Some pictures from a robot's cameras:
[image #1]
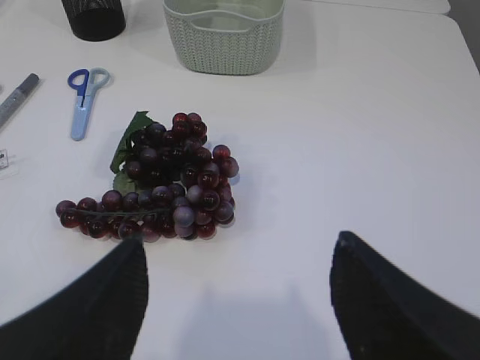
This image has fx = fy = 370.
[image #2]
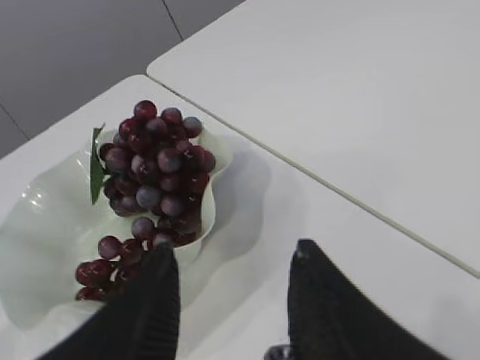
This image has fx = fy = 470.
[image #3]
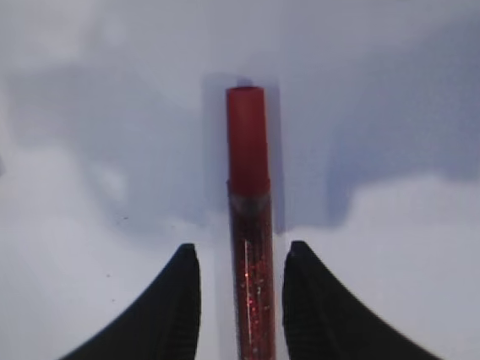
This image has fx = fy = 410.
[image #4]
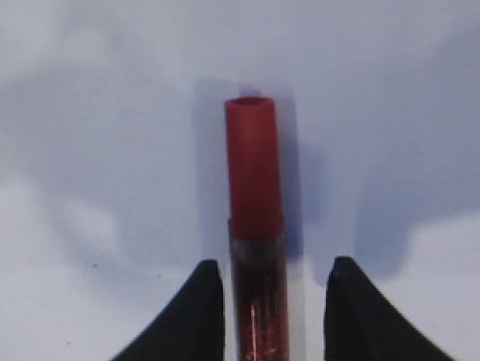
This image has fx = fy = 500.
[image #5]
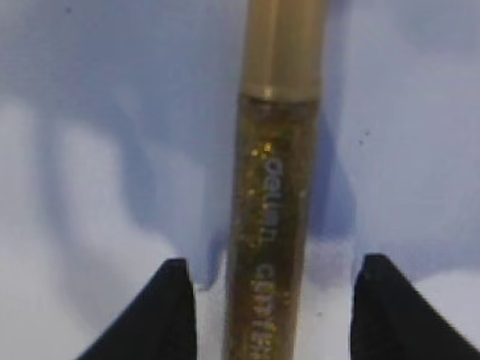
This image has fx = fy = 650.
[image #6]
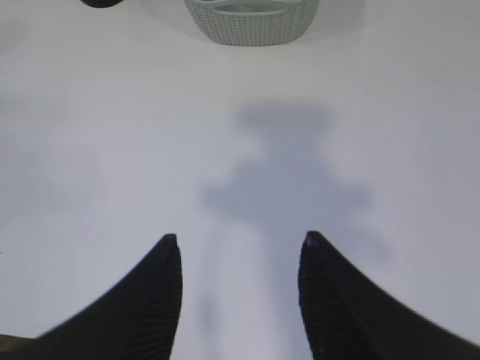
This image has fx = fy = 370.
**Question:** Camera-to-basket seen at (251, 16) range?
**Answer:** About 377 millimeters

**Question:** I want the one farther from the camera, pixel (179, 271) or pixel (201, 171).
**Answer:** Pixel (201, 171)

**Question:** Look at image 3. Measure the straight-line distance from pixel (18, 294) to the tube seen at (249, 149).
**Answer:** About 120 millimeters

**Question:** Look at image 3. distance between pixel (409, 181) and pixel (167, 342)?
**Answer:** About 94 millimeters

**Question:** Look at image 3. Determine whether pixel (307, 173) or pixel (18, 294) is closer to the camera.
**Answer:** Pixel (307, 173)

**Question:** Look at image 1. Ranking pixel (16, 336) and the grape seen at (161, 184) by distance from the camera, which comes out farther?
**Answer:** The grape seen at (161, 184)

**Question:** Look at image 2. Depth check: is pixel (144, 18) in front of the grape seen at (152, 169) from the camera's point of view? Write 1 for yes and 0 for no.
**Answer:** 0

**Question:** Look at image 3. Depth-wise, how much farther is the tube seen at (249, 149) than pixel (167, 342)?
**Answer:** About 51 millimeters

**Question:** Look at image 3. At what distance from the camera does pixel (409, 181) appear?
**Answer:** About 134 millimeters

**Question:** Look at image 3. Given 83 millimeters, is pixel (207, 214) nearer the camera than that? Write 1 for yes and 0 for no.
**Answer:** 0

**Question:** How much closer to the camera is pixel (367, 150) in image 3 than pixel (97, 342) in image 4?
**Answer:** 22 millimeters

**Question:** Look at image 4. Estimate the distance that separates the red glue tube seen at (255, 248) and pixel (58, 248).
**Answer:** About 60 millimeters

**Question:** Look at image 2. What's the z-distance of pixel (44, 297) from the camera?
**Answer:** About 383 millimeters

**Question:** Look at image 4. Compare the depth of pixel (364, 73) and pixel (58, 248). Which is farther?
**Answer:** Pixel (58, 248)

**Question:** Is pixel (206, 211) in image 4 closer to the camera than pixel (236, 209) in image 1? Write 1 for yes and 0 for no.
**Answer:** 1

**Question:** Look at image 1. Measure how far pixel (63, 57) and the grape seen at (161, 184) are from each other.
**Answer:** About 287 millimeters

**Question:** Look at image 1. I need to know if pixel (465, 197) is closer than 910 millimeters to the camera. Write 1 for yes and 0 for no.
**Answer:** 1

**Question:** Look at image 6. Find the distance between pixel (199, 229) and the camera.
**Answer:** About 390 millimeters

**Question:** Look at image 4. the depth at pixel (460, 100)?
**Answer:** About 114 millimeters

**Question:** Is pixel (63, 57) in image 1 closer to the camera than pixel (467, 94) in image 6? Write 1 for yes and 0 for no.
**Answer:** 0

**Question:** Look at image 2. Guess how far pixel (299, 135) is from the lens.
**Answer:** About 459 millimeters

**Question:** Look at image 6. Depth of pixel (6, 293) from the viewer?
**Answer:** About 387 millimeters

